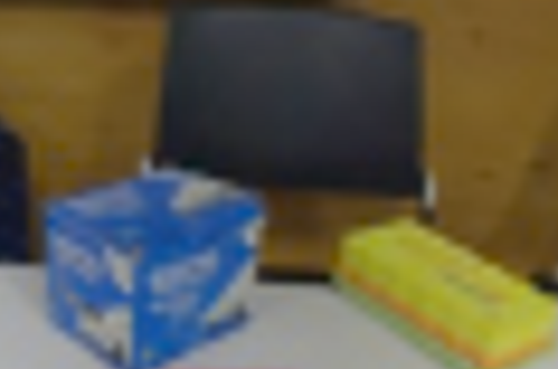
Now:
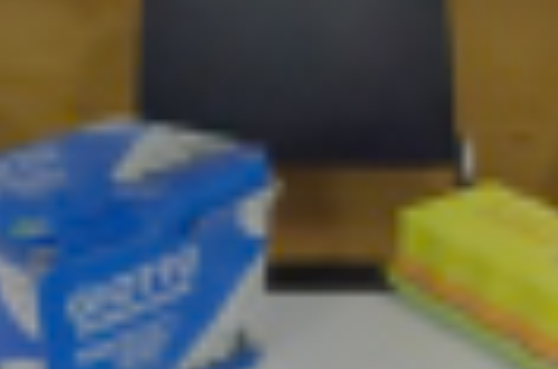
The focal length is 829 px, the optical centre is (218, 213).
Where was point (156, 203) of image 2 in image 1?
[195, 225]
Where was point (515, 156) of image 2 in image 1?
[477, 189]
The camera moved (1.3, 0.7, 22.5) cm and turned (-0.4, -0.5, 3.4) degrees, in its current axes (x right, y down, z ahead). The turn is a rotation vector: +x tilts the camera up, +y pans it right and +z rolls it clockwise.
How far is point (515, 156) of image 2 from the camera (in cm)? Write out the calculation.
In image 1: (477, 189)
Lens distortion: too large to triangulate
Depth by eye ≈ 143.8 cm
